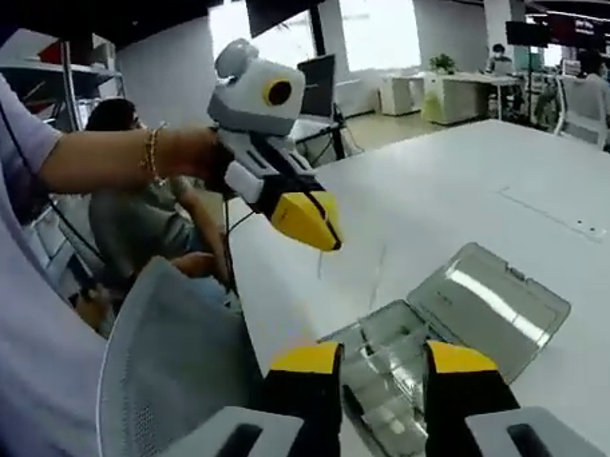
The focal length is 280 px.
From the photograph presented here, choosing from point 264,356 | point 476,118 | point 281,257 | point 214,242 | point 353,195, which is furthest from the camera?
point 476,118

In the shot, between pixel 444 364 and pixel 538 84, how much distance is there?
211.91 inches

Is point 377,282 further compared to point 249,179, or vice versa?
point 377,282

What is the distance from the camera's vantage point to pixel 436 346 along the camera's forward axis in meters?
0.094

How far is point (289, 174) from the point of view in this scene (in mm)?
233

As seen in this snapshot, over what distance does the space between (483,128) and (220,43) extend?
4.242 meters

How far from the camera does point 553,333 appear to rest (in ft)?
0.596

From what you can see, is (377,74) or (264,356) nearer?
(264,356)

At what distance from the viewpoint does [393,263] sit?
17.07 inches

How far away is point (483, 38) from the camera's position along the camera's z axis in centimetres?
431.5

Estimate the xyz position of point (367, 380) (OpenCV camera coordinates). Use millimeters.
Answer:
(52, 146, 238)

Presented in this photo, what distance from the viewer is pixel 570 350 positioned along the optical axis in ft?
0.646

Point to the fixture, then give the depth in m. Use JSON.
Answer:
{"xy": [459, 328], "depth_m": 0.254}

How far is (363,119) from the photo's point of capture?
4.667 metres

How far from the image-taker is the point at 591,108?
1041 mm

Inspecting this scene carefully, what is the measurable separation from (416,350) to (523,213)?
0.400 meters

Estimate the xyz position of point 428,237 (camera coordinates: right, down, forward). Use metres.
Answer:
(0.217, 0.017, 0.463)

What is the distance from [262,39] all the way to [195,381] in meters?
4.718
